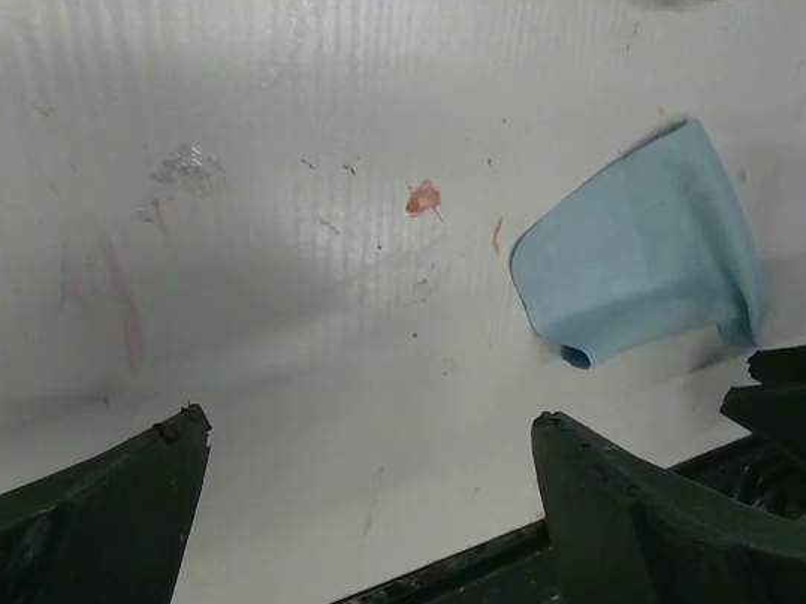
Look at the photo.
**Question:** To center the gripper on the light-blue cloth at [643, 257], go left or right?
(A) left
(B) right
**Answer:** B

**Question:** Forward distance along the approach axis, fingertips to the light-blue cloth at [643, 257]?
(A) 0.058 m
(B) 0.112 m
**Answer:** B

